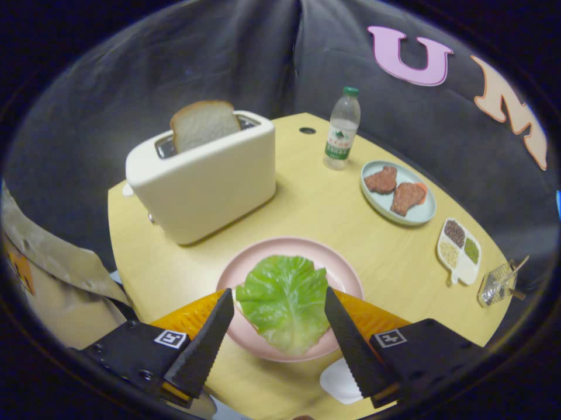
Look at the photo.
Prompt: Nearer to camera: the leafy greens at x=285, y=302, or the counter at x=315, y=210?
Response: the leafy greens

Prompt: The pink plate at x=290, y=251 and the point at x=145, y=111: how much farther off is the second one? Answer in m.
Response: 0.160 m

Prompt: From the camera, how far is the point at x=368, y=165? Answer in m.
Response: 0.423 m

Prompt: Tell me if the white toaster at x=202, y=181 is beyond 0.1 m from the camera. Return a boolean.
Response: true

